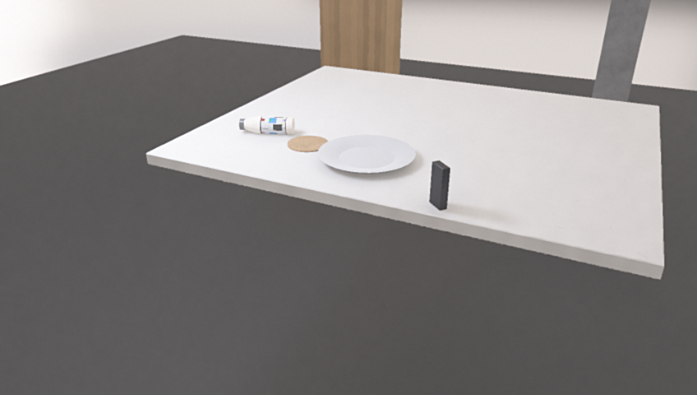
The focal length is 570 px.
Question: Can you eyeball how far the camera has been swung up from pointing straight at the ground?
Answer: Around 63°

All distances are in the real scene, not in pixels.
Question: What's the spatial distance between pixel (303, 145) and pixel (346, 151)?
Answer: Around 11.2 cm

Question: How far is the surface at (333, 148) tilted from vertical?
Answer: Around 75°

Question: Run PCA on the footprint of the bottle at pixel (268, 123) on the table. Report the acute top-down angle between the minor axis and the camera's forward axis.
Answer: Around 6°

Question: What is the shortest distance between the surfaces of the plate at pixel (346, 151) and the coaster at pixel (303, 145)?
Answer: Around 1.4 cm

